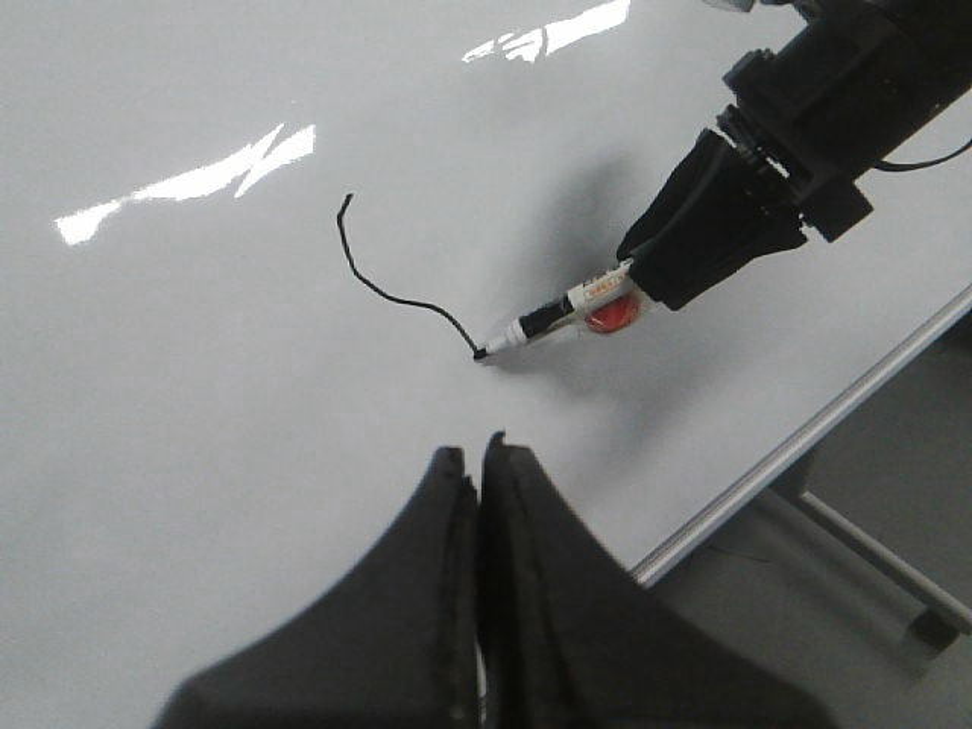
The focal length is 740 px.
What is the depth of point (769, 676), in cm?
6.4
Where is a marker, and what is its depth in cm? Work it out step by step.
Location: (612, 284)
Opposite edges: (475, 356), (628, 275)
Apparent size = √((628 - 475)² + (356 - 275)²) = 173 px
Physical size ≈ 8.7 cm
Depth = focal length × physical size / apparent size = 740 × 8.7 / 173 = 37.2 cm
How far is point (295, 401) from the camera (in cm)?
33.5
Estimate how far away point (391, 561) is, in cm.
8.5
